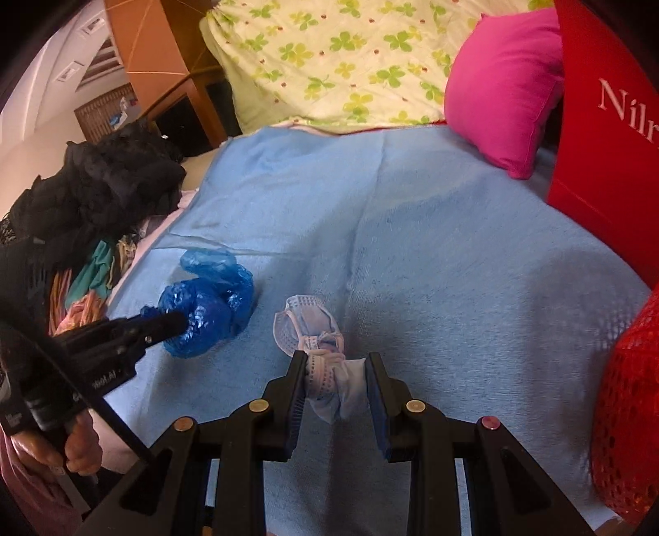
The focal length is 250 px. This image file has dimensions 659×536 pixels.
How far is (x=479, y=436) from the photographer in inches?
2.27

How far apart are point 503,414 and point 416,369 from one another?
0.235 ft

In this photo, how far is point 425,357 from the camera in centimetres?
16.5

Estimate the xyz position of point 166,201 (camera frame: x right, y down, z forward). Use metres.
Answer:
(-0.526, -0.279, 0.634)

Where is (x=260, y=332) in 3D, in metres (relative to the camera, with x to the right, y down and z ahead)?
(-0.067, 0.038, 0.224)

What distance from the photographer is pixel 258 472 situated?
0.05m

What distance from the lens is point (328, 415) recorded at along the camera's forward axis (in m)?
0.12

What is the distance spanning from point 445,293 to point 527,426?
0.408ft

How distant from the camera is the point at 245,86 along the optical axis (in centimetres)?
76.5

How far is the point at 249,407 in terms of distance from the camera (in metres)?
0.07

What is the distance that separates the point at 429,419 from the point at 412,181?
1.089 feet

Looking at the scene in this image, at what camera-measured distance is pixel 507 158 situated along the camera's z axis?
0.28 metres

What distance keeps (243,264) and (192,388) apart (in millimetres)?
167

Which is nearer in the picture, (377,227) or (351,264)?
(351,264)

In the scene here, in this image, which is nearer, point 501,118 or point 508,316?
point 508,316

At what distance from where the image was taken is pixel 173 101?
0.69 m

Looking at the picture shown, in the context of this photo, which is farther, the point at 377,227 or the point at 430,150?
the point at 430,150

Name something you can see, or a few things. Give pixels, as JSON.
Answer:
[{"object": "red mesh basket", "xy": [629, 412]}]
